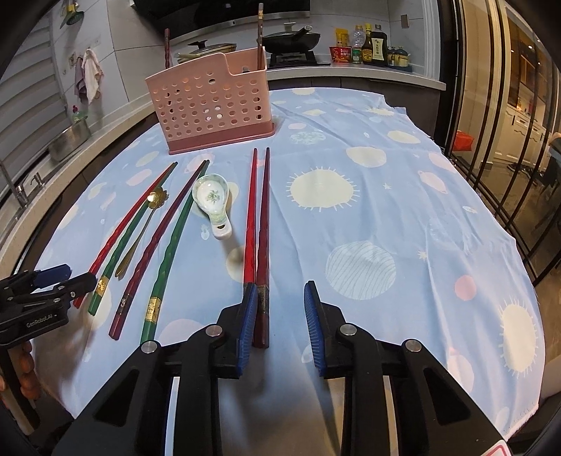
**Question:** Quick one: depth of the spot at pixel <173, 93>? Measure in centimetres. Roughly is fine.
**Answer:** Maybe 24 cm.

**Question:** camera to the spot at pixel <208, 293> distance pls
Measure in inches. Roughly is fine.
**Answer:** Roughly 6 in from the viewpoint.

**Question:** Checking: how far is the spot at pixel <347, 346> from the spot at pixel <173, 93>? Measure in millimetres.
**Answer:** Roughly 356 mm.

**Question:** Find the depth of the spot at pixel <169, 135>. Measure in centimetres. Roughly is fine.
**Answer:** That's 30 cm.

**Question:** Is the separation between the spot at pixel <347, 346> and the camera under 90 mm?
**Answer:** yes

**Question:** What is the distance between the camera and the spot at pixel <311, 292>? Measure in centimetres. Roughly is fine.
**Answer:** Somewhere near 11 cm.

